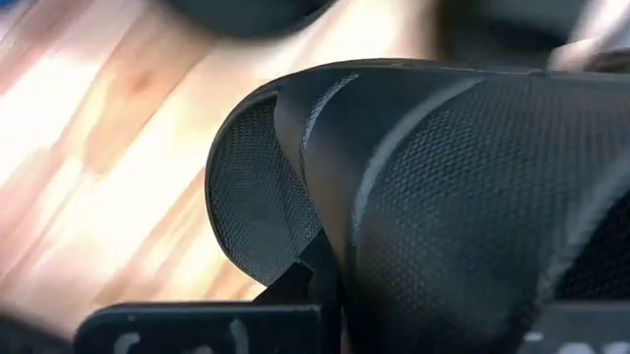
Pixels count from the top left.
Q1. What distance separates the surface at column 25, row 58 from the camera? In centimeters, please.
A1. About 20.4 cm.

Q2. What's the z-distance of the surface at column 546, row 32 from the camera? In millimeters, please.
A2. It's roughly 222 mm from the lens.

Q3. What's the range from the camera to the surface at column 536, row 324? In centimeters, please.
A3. Its depth is about 3.5 cm.

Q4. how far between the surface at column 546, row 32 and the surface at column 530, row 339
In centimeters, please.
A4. Best guess: 26.2 cm.

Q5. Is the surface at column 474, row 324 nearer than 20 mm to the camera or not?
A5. no

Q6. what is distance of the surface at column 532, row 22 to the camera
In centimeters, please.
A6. It's 21.9 cm away.

